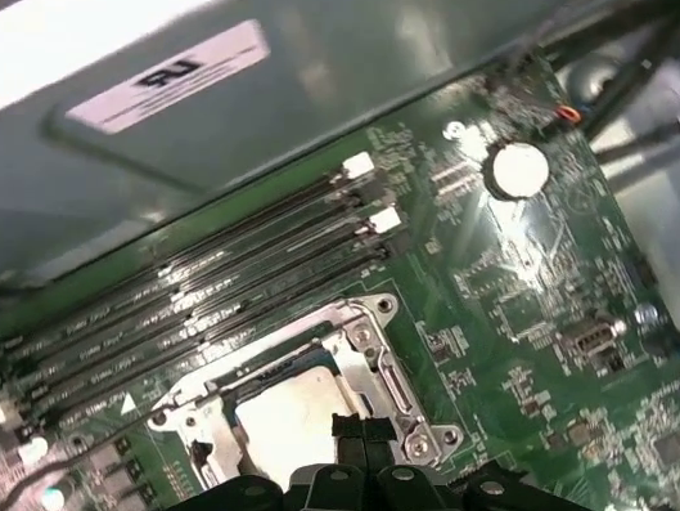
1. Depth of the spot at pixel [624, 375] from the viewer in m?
0.199
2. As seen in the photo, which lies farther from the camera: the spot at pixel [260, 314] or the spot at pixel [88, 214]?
spot at pixel [260, 314]
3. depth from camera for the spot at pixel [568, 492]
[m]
0.199
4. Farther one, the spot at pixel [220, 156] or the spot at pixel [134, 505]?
spot at pixel [134, 505]
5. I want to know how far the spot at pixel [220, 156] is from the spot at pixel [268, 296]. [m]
0.067
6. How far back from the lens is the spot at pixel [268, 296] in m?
0.191
